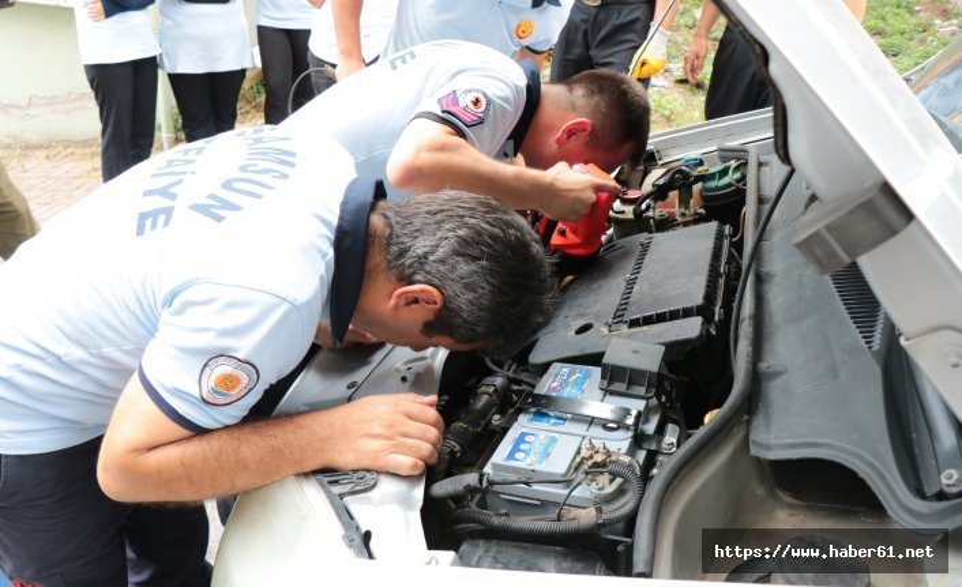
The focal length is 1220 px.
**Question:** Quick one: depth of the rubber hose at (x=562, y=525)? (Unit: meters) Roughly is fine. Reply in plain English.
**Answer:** It's about 1.6 metres away.

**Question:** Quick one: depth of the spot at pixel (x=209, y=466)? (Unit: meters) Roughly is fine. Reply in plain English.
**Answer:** It's about 1.7 metres away.

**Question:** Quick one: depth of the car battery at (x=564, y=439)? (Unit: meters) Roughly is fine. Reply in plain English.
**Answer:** It's about 1.8 metres away.

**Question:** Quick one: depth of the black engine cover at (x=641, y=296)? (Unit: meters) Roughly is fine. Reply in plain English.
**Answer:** It's about 2.1 metres away.

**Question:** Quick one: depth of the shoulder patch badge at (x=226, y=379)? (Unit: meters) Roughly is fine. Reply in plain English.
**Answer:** It's about 1.6 metres away.

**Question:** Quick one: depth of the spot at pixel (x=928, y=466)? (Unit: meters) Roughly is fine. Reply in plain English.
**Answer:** It's about 1.6 metres away.

